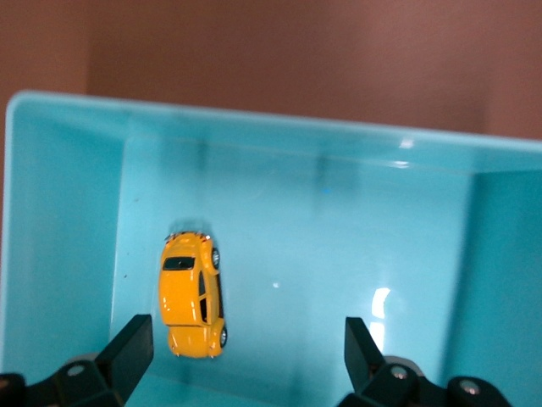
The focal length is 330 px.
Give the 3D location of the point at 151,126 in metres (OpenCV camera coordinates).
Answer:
(-0.092, -0.059, 0.246)

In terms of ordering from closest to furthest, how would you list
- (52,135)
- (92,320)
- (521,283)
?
(521,283) < (52,135) < (92,320)

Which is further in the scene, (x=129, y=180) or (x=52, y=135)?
(x=129, y=180)

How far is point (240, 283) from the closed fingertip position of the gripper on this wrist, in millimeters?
120

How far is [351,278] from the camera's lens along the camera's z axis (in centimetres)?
26.5

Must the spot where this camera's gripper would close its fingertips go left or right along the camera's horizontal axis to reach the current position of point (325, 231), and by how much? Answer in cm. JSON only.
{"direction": "right", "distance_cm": 5.3}

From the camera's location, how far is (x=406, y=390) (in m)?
0.096

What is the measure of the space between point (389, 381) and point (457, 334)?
18.6 cm

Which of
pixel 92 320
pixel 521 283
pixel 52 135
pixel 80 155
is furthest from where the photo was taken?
pixel 92 320

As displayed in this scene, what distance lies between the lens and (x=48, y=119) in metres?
0.216

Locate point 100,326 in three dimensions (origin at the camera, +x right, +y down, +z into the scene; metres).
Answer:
(-0.157, 0.111, 0.296)

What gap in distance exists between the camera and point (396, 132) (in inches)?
6.73

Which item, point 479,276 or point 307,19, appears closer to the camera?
point 479,276

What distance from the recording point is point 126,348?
0.123 m

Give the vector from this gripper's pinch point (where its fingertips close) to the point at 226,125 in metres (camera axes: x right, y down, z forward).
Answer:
(-0.018, -0.110, 0.041)

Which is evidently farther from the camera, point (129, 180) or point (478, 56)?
point (129, 180)

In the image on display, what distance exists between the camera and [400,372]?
0.335 ft

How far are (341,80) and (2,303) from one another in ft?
0.916

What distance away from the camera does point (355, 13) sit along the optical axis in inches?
9.79

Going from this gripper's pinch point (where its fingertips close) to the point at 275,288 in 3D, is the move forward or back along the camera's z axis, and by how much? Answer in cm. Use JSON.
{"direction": "forward", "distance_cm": 11.3}

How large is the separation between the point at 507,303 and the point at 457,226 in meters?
0.065

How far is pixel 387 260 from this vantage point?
0.849 ft

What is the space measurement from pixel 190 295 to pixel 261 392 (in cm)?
11.5

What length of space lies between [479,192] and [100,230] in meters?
0.305

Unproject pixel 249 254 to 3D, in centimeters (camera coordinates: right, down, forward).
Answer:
(-2.0, 4.2, 27.9)

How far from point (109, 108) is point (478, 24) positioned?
0.858ft

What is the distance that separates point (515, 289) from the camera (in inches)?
7.70
